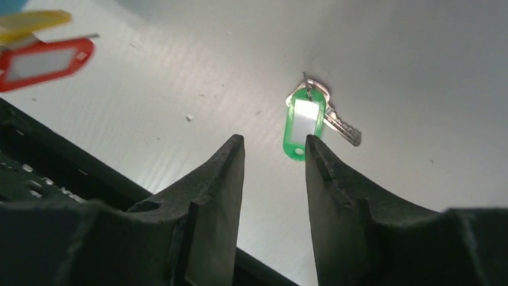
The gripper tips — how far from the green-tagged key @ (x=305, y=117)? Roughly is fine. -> 55 mm
